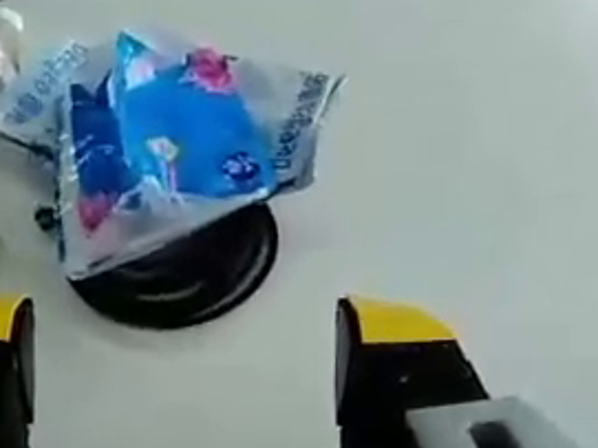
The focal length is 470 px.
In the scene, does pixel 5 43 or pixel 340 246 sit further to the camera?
pixel 5 43

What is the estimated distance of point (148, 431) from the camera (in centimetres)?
19.2

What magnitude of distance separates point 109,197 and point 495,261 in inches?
7.54

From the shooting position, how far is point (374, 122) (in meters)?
0.27

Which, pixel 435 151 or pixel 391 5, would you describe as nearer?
pixel 435 151

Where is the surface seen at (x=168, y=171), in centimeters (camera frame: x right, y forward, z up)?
(-5.9, 20.7, 2.4)

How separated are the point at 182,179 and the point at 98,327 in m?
0.09

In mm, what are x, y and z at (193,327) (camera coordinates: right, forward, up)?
(-48, 218, -51)

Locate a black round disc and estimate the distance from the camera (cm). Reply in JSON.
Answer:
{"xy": [184, 274], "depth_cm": 22.1}

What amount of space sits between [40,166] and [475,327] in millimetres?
273

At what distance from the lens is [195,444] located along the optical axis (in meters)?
0.19

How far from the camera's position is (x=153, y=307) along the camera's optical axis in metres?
0.21

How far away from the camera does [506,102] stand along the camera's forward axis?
0.27m

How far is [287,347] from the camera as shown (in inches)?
8.35

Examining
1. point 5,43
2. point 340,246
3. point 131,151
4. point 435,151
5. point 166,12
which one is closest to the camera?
point 131,151

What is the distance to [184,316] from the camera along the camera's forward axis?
0.702 ft

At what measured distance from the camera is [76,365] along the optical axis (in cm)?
20.7

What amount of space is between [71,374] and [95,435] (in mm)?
35
